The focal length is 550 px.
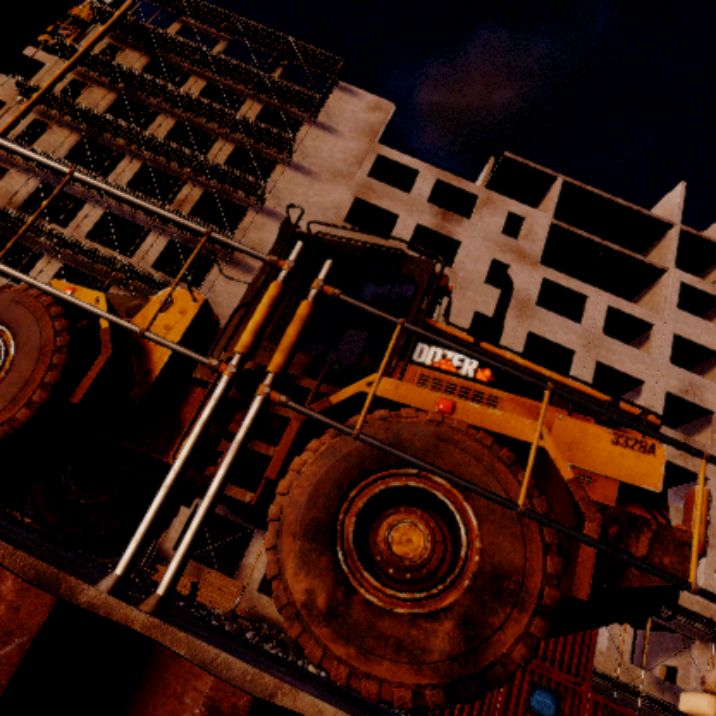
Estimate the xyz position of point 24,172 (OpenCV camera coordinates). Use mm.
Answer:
(-18688, -10366, 28926)

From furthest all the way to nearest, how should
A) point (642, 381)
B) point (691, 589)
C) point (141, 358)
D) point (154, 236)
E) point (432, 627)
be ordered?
point (642, 381) > point (154, 236) > point (141, 358) > point (432, 627) > point (691, 589)

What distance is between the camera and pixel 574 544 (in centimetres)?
416

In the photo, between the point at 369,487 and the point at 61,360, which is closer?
the point at 369,487

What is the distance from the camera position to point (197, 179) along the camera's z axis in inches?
1232

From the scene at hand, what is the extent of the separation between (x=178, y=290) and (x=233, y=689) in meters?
5.16

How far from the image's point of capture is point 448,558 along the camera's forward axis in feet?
12.3

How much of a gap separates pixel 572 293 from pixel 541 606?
111 feet

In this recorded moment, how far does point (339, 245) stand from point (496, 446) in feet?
10.6

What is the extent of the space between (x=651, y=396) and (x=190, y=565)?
25.4m

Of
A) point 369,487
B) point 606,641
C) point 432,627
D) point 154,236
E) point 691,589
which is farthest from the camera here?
point 154,236

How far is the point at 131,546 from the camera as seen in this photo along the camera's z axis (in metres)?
1.59

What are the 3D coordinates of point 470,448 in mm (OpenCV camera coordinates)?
(761, 629, 3944)

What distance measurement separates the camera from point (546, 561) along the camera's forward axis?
356 cm

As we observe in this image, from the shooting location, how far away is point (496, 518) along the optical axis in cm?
368

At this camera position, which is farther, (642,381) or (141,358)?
(642,381)

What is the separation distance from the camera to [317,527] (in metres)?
3.68

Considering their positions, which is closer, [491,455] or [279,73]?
[491,455]

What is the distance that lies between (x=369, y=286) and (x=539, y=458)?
3.17 m

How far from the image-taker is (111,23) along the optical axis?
105 ft

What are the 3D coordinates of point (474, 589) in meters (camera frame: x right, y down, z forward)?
(0.69, 1.42, 3.47)

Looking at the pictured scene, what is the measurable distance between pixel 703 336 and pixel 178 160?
32.0 metres

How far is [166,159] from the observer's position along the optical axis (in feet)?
102
